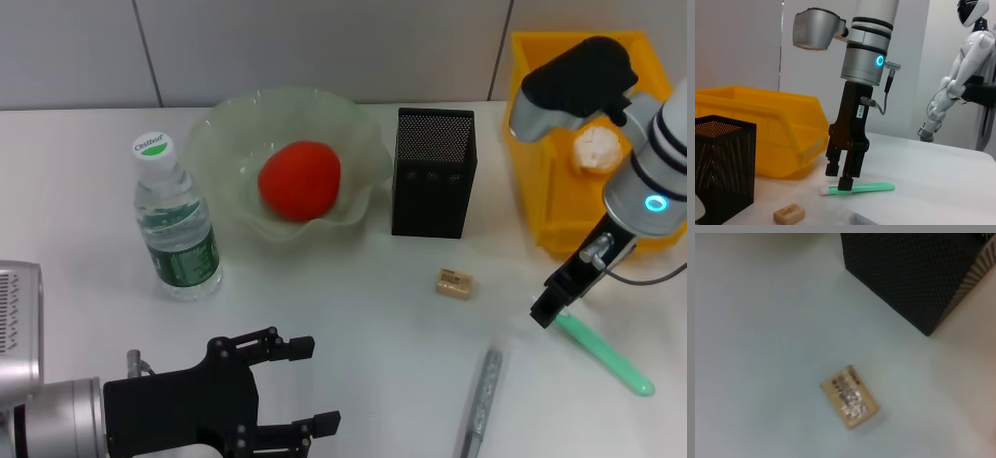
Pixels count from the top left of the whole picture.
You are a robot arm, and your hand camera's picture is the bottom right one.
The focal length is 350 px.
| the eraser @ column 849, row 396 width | 21 mm. |
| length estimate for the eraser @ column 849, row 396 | 32 mm. |
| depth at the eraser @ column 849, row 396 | 205 mm. |
